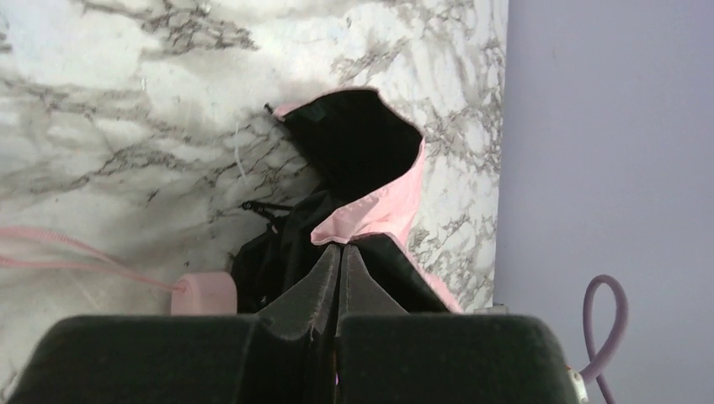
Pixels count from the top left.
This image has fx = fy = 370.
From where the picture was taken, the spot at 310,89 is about 10.8 inches away.
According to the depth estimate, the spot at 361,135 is 10.0 inches from the camera.
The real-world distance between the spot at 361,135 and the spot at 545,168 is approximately 21.0 inches.
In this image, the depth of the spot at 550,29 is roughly 24.9 inches.
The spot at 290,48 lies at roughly 10.1 inches from the camera.
